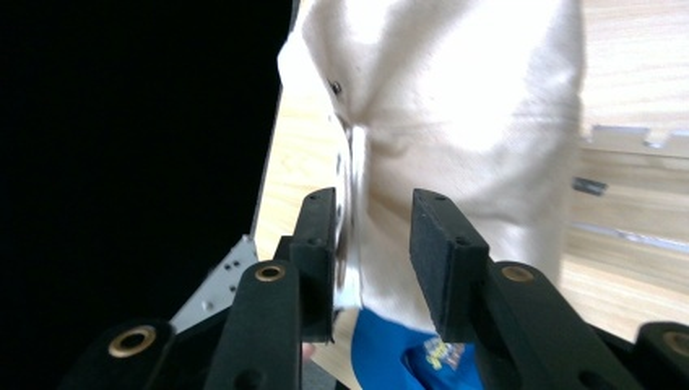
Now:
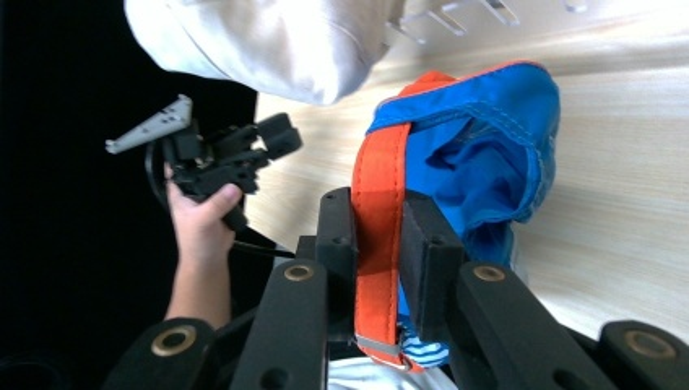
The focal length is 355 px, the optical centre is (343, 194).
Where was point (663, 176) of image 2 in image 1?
out of view
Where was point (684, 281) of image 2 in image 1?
out of view
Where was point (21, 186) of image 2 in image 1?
out of view
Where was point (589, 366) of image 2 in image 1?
on the gripper
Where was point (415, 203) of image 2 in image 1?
on the gripper
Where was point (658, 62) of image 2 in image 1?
out of view
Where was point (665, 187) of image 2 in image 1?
out of view
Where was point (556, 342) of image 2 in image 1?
on the gripper
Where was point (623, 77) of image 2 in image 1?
out of view
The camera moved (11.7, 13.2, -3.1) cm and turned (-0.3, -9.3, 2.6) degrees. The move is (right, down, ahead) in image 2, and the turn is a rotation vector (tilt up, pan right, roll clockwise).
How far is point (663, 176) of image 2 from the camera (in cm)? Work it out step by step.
Same point in image 1: out of view, so can't triangulate
Estimated depth ≈ 19.4 cm
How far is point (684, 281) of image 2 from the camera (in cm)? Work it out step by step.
Same point in image 1: out of view, so can't triangulate
Estimated depth ≈ 18.6 cm
